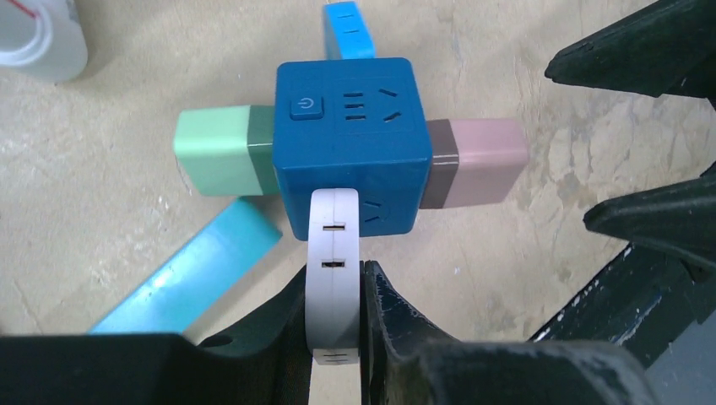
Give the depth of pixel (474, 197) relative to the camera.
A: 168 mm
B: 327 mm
A
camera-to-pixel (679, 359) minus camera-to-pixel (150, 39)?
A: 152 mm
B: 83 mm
A
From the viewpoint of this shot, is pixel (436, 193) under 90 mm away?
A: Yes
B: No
B
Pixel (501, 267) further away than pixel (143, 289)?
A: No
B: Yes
B
